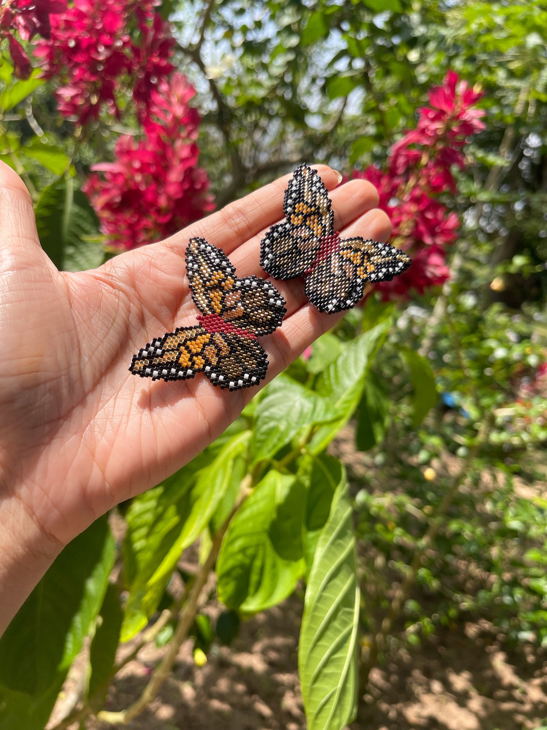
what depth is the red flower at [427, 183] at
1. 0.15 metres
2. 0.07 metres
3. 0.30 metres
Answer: 3. 0.30 metres
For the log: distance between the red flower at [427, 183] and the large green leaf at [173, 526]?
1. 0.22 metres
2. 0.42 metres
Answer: 1. 0.22 metres
